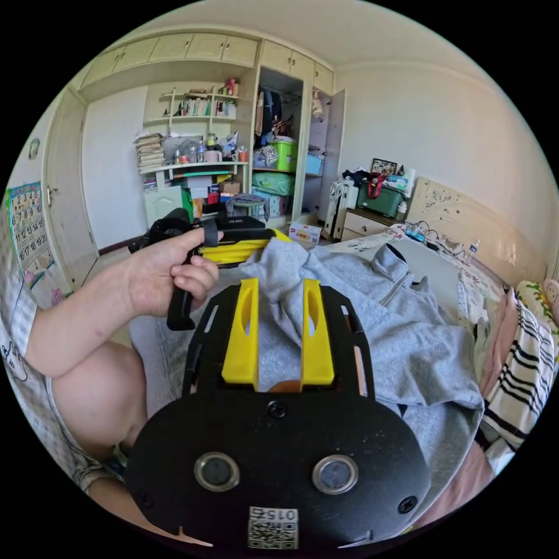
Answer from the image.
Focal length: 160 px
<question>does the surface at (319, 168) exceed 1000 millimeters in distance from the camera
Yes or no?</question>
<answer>yes</answer>
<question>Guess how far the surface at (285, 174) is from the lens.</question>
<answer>about 255.2 centimeters</answer>
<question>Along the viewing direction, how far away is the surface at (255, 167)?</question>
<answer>about 219.0 centimeters</answer>
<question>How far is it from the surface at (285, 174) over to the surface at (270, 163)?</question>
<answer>about 35.8 centimeters</answer>
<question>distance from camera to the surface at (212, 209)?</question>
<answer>about 252.0 centimeters</answer>
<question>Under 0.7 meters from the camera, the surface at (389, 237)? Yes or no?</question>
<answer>no</answer>
